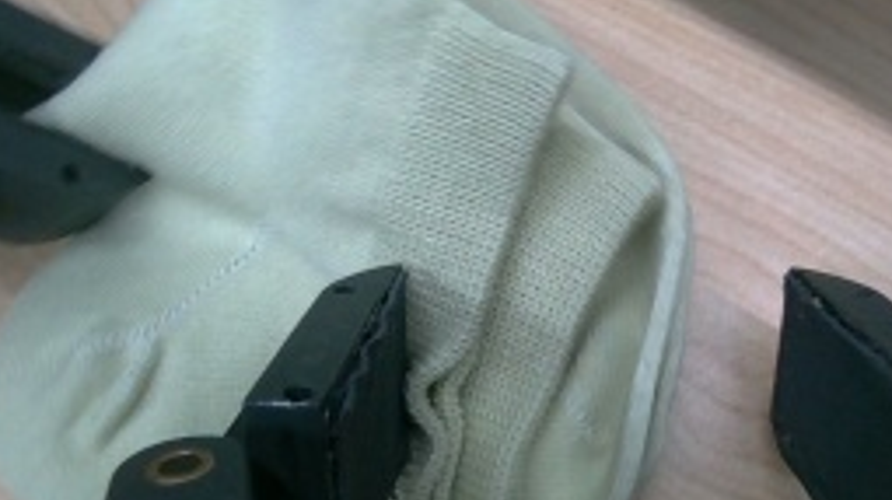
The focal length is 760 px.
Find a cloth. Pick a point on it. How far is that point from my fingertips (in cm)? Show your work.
Where the fingertips would meet: pixel (590, 320), depth ≈ 11.2 cm
Cloth: pixel (365, 120), depth ≈ 9.2 cm
Ahead = object depth - fingertip depth = 9.2 - 11.2 = -2.0 cm
Right of the fingertips ≈ -2.9 cm
Down from the fingertips ≈ -2.5 cm
Distance = sqrt(ahead^2 + right^2 + down^2) = sqrt((-2.0)^2 + (-2.9)^2 + (-2.5)^2) = 4.3 cm
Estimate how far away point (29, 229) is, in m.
0.099
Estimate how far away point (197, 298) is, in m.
0.099
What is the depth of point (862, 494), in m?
0.076
